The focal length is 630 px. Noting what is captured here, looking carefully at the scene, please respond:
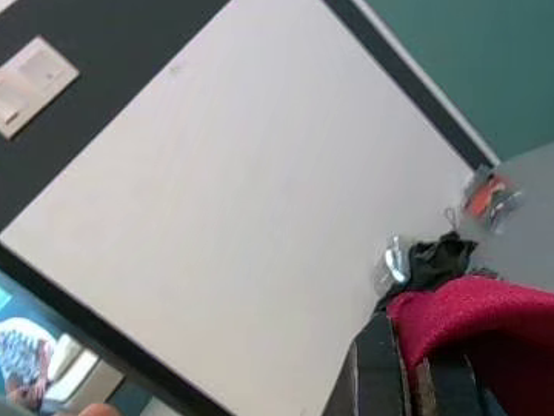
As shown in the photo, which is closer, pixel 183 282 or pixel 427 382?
pixel 427 382

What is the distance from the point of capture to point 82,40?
1042 mm

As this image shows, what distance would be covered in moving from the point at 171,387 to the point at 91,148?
39.0cm

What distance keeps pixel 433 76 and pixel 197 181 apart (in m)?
0.607

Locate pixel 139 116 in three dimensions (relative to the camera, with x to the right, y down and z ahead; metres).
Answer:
(-0.220, -0.147, 1.050)

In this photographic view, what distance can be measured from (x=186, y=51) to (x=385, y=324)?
107.7 cm

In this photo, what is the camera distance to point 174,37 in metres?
1.113

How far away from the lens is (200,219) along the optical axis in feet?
3.469

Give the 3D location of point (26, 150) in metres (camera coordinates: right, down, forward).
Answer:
(-0.367, -0.084, 0.977)

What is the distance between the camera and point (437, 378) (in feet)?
0.263

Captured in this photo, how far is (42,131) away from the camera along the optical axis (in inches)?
38.86

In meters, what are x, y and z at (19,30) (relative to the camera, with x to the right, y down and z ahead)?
(-0.387, -0.268, 1.013)

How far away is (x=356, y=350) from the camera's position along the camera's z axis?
0.087m

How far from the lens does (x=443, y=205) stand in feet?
4.254

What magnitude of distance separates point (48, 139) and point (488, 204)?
0.772m

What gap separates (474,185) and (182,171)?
622 millimetres

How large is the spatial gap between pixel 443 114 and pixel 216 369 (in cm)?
73.4

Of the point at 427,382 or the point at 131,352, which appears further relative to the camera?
the point at 131,352

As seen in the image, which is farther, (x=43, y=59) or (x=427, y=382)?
(x=43, y=59)

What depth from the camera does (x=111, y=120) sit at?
103.0cm

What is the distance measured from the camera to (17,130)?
38.49 inches
